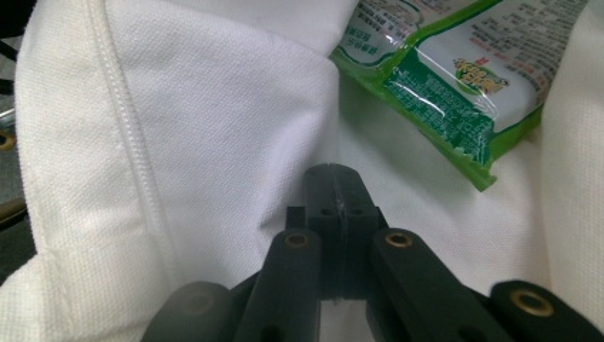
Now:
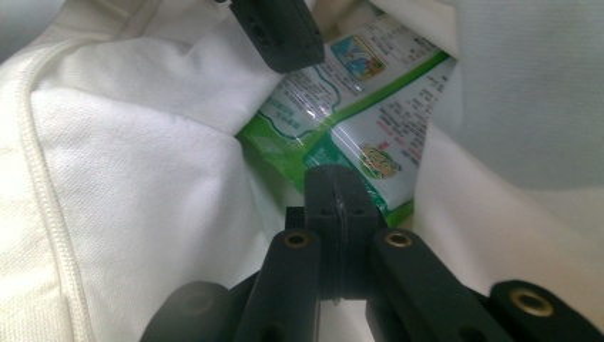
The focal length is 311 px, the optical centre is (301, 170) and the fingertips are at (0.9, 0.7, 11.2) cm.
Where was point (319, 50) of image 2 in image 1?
out of view
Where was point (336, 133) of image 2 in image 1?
[422, 52]
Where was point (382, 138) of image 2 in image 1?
[479, 55]
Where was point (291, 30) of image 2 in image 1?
out of view
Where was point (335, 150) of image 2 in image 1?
[423, 69]
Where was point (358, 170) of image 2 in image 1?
[453, 88]
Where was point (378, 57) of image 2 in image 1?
out of view
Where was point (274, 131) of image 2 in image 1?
[348, 59]
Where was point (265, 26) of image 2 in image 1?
out of view
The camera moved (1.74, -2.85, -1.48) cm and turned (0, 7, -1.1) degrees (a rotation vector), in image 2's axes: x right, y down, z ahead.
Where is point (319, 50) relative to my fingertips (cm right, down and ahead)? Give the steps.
In image 1: out of view, so can't triangulate
Depth by eye ~ 13.0 cm
Right of the camera = (x - centre x) * depth / focal length = (319 - 301) * 13.0 / 311 = 0.8 cm
Down from the camera = (y - centre y) * depth / focal length = (50 - 170) * 13.0 / 311 = -5.0 cm
From the fingertips = (right, down, depth) - fingertips = (0.8, -5.0, 13.0) - (0.9, 0.7, 11.2) = (-0.1, -5.7, 1.8) cm
Between the fingers? no
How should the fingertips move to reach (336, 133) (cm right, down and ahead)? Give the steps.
In image 1: (422, 52)
Lens distortion: small
With the camera's turn undone = (422, 52) rotated by (0, -7, 1.1) degrees = (382, 58)
Disparity in y = 58 - 133 = -75 px
Pixels from centre = 58 - 170 = -112 px
Depth = (focal length * move down - pixels from centre * move ahead) / disparity = (311 * (-2.85) - (-112) * (-1.48)) / (-75) = (-886.35 - 165.76) / (-75) = -1052.11 / (-75) = 14.0 cm
Right of the camera = (x - centre x) * depth / focal length = (336 - 301) * 14.0 / 311 = 1.6 cm
Down from the camera = (y - centre y) * depth / focal length = (133 - 170) * 14.0 / 311 = -1.7 cm
From the fingertips = (right, down, depth) - fingertips = (1.6, -1.7, 14.0) - (0.9, 0.7, 11.2) = (0.7, -2.4, 2.8) cm
Between the fingers? no
